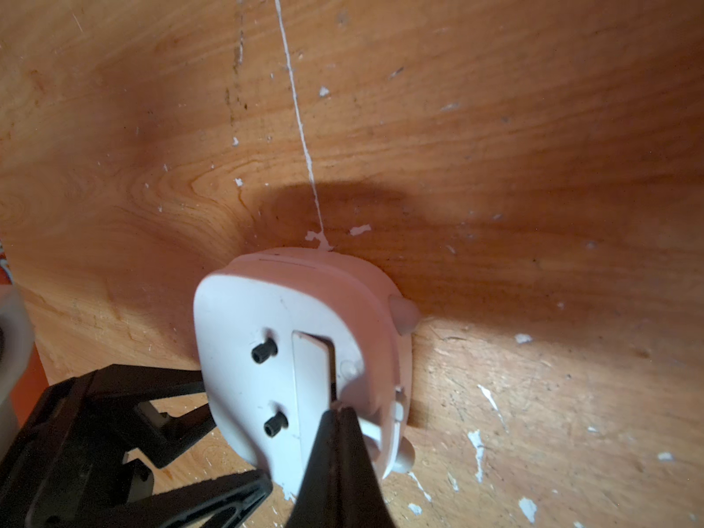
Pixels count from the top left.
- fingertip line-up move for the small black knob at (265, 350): 2.6 cm left, then 1.6 cm up
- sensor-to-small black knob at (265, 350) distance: 10.2 cm
